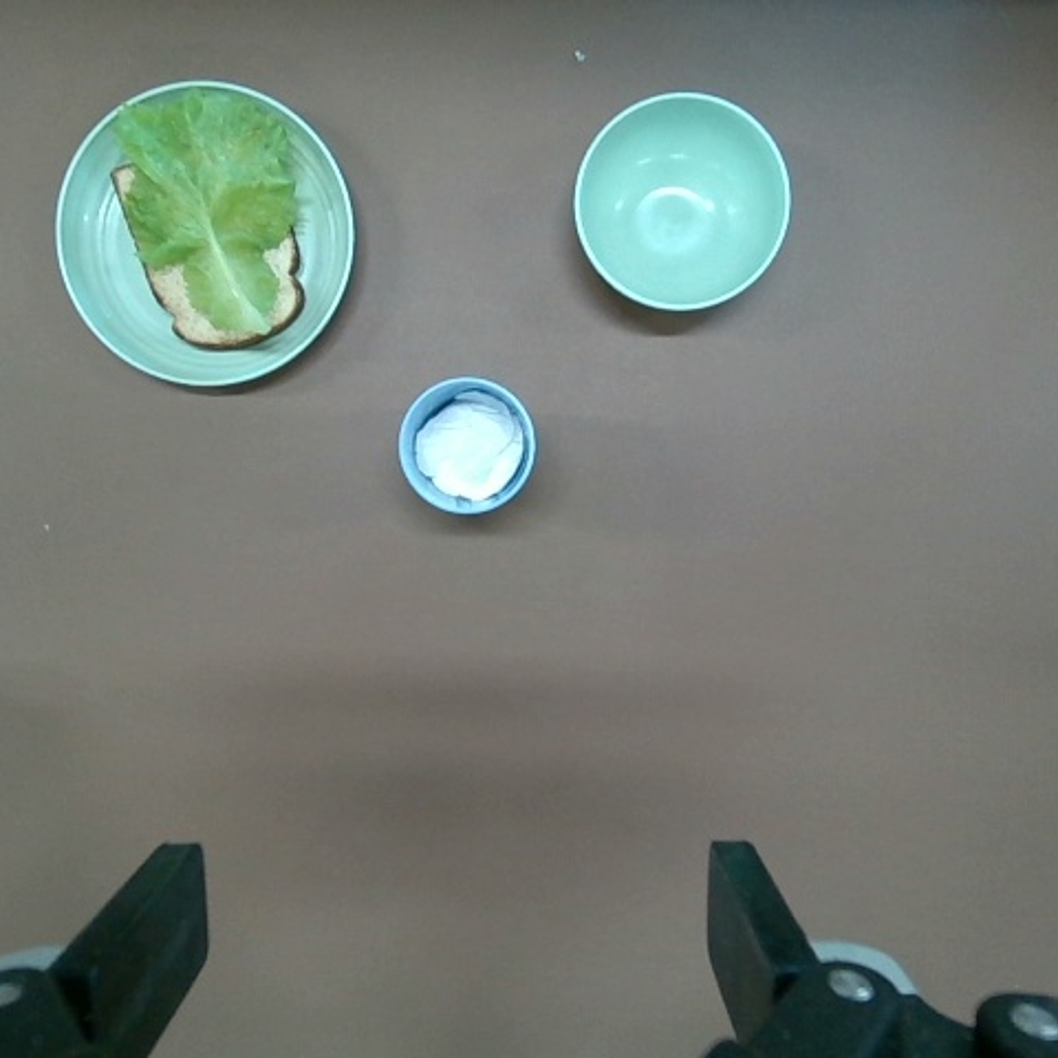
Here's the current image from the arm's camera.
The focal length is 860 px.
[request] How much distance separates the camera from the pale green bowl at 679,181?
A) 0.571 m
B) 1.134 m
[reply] A)
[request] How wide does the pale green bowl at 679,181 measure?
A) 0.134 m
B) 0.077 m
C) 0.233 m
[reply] A)
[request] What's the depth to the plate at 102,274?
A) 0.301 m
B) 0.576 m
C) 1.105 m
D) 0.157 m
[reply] B)
